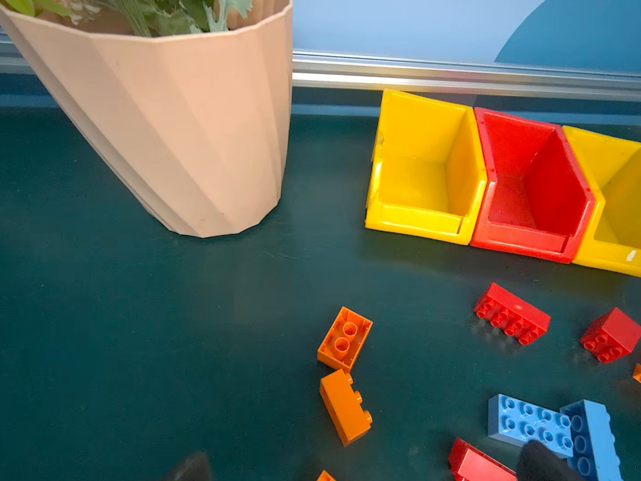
**Question:** When the peach flower pot seen at [178, 106] is dragged toward the photo's centre, which side of it trails, right or left?
[A] left
[B] right
**Answer:** A

**Question:** To slide the peach flower pot seen at [178, 106] away from the centre of the photo, which side of it should you push on, right or left?
[A] left
[B] right
**Answer:** B

